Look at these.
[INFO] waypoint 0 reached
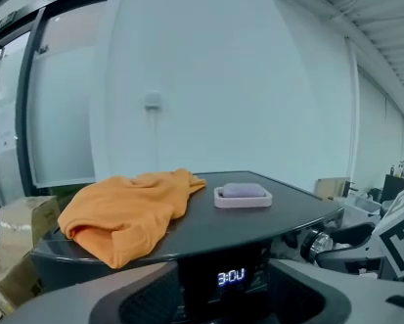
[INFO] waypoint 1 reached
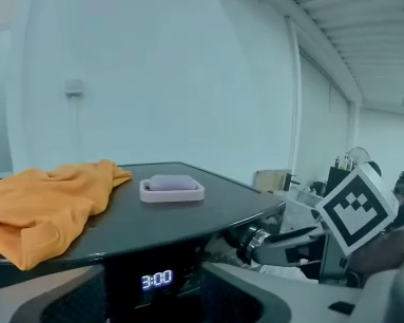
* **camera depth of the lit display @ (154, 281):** 6.0 inches
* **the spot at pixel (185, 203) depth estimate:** 10.8 inches
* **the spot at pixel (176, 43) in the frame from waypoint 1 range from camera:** 36.0 inches
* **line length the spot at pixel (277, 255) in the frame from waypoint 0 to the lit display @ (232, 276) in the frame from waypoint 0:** 3.0 inches
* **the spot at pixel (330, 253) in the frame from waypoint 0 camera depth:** 5.6 inches
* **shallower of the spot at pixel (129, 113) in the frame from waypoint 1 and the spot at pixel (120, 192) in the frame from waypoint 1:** the spot at pixel (120, 192) in the frame from waypoint 1
